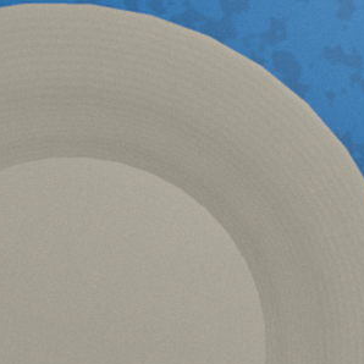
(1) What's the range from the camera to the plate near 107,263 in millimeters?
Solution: 233
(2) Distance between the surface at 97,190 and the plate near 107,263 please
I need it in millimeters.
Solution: 26
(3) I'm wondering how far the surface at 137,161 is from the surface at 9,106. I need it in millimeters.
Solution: 46
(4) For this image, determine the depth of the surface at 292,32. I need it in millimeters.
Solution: 246
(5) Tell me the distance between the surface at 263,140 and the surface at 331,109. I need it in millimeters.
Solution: 34
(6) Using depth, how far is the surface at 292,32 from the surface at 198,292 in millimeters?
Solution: 102
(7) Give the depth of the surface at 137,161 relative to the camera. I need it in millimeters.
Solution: 236
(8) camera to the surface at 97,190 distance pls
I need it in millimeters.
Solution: 236
